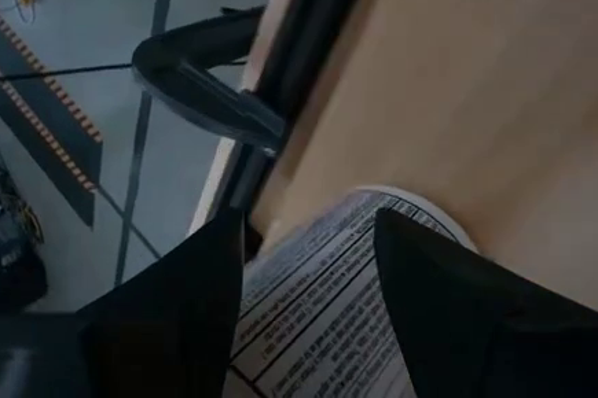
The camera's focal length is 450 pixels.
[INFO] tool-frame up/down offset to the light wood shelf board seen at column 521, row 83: Up 3.4 centimeters
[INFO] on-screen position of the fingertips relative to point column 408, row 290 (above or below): Above
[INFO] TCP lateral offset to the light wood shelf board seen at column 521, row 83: Right 5.2 centimeters
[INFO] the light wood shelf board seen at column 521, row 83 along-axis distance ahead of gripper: 1.6 centimeters
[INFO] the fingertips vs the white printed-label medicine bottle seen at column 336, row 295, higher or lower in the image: Higher
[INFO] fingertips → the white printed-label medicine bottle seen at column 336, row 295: 1.7 centimeters
